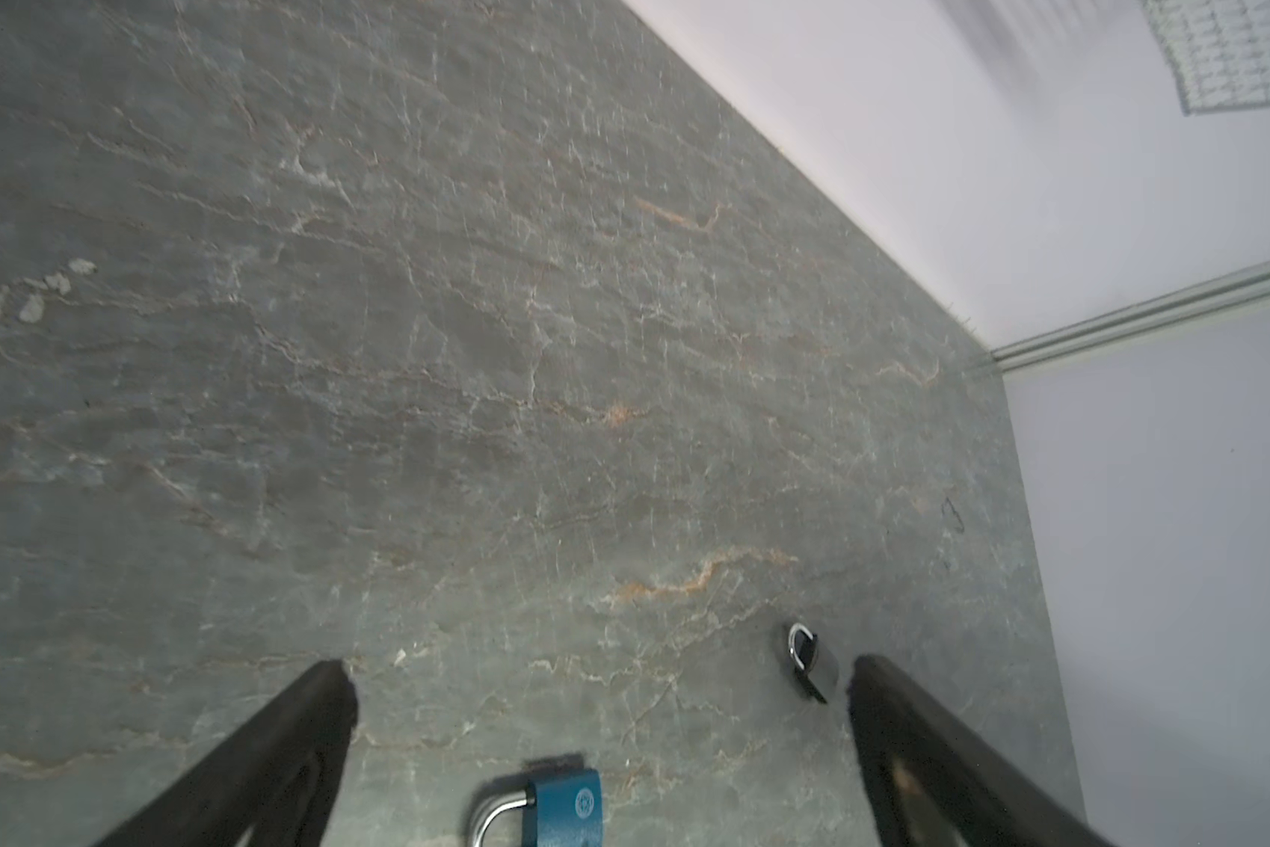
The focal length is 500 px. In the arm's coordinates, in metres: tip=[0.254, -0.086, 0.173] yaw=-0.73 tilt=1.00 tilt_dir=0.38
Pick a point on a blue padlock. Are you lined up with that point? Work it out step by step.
Blue padlock: pixel (558, 801)
Going straight down, the gripper lands at: (370, 658)
Gap right in the image ≈ 0.086 m
Gap up in the image ≈ -0.057 m
Image right, in the arm's axes = (cos(yaw), sin(yaw)) = (cos(-0.73), sin(-0.73)) = (0.745, -0.667)
Image up, in the arm's axes = (-sin(yaw), cos(yaw)) = (0.667, 0.745)
Move = gap right × image right + gap up × image up = 0.086 × (0.745, -0.667) + (-0.057) × (0.667, 0.745) = (0.026, -0.100) m
New position = tip + move = (0.254, -0.086) + (0.026, -0.100) = (0.280, -0.186) m
Length of the move = √(0.026² + (-0.100)²) = 0.103 m
Lined up (within 0.02 m)? 0.103 ≥ 0.02, so no
